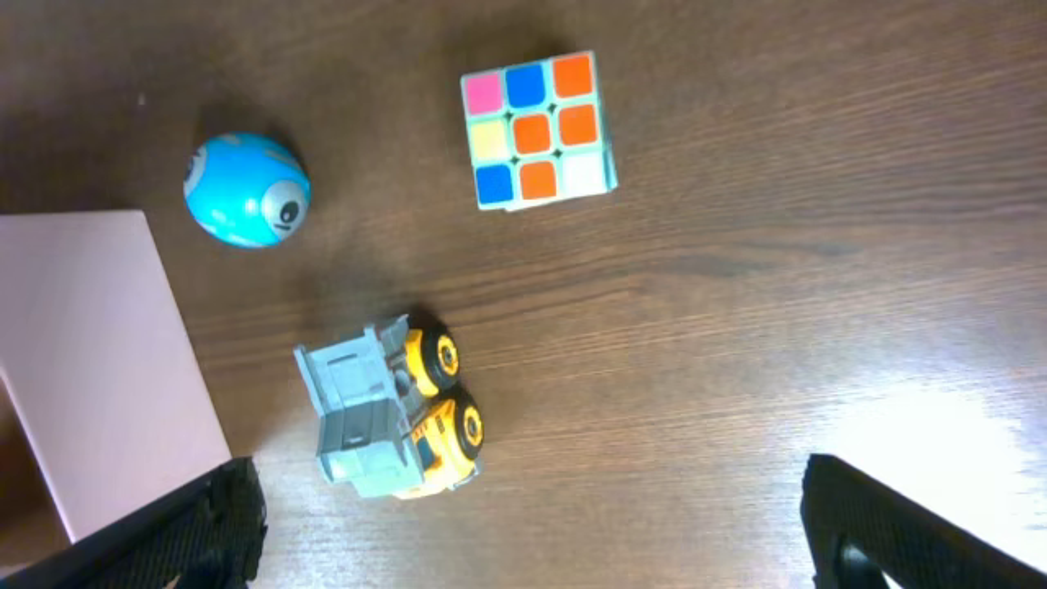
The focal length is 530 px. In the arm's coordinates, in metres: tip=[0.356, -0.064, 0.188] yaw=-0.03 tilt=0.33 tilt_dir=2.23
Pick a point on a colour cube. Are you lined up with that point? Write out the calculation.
Colour cube: at (535, 130)
Going straight down, the gripper lands at: (599, 297)
Error right in the image ≈ -0.024 m
Error up in the image ≈ 0.079 m
Image right, in the arm's axes = (cos(yaw), sin(yaw)) = (cos(-0.03), sin(-0.03)) = (1.000, -0.030)
Image up, in the arm's axes = (-sin(yaw), cos(yaw)) = (0.030, 1.000)
Move = error right · image right + error up · image up = -0.024 · (1.000, -0.030) + 0.079 · (0.030, 1.000) = (-0.022, 0.080) m
New position = tip + move = (0.356, -0.064) + (-0.022, 0.080) = (0.334, 0.016) m
Distance to move = √((-0.022)² + 0.080²) = 0.083 m
Lined up (within 0.02 m)? 0.083 ≥ 0.02, so no
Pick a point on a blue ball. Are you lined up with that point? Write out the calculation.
Blue ball: at (246, 179)
Going straight down, the gripper lands at: (599, 297)
Error right in the image ≈ -0.170 m
Error up in the image ≈ 0.060 m
Image right, in the arm's axes = (cos(yaw), sin(yaw)) = (cos(-0.03), sin(-0.03)) = (1.000, -0.030)
Image up, in the arm's axes = (-sin(yaw), cos(yaw)) = (0.030, 1.000)
Move = error right · image right + error up · image up = -0.170 · (1.000, -0.030) + 0.060 · (0.030, 1.000) = (-0.168, 0.065) m
New position = tip + move = (0.356, -0.064) + (-0.168, 0.065) = (0.188, 0.001) m
Distance to move = √((-0.168)² + 0.065²) = 0.180 m
Lined up (within 0.02 m)? 0.180 ≥ 0.02, so no
